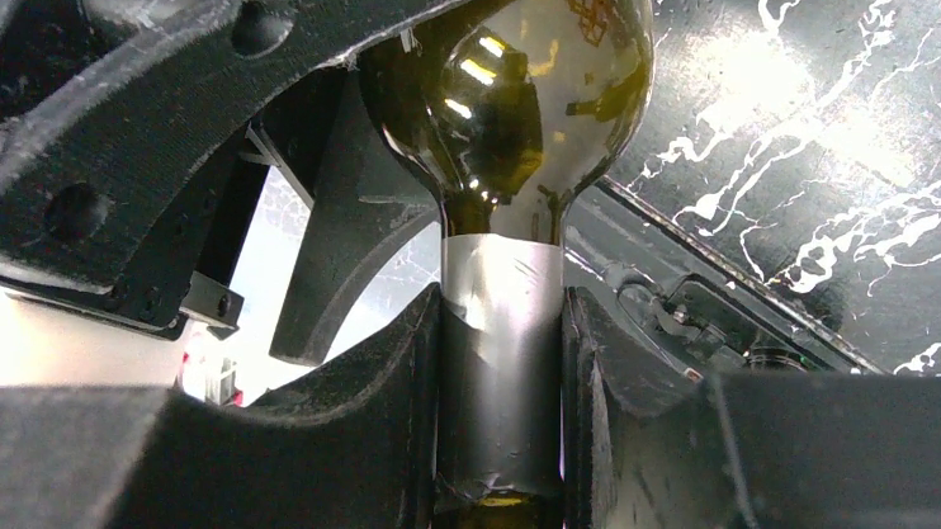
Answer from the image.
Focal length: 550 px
how far forward along the gripper's axis is the wine bottle located at [505, 90] relative to the finger tips
[centimeters] Digits only.

0.9

So if I just push forward from here, do I pass within 4 cm of the wine bottle located at [505, 90]? (Y/N)

N

